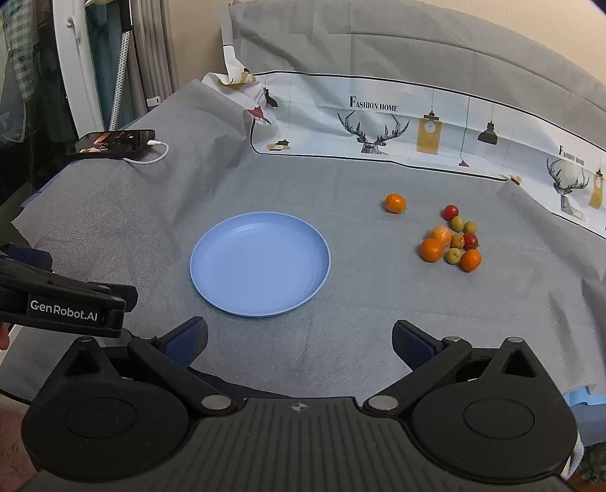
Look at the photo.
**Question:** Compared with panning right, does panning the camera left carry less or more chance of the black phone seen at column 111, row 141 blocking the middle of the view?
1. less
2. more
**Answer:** 2. more

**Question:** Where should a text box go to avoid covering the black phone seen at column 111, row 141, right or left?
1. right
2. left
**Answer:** 1. right

